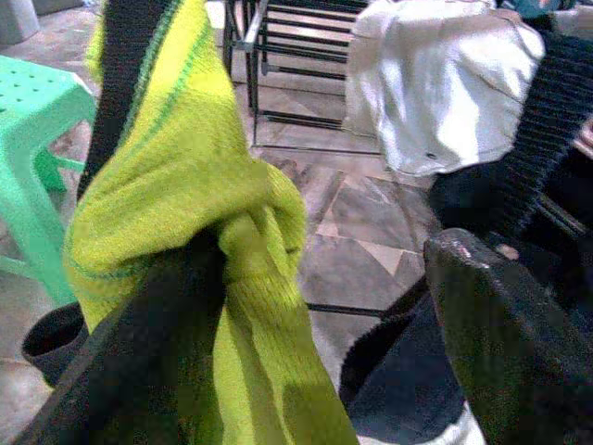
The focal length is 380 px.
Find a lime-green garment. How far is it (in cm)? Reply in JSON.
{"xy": [182, 176], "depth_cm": 7.6}
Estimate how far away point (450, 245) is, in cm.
8.8
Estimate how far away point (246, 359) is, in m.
0.09
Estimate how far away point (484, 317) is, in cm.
7.1
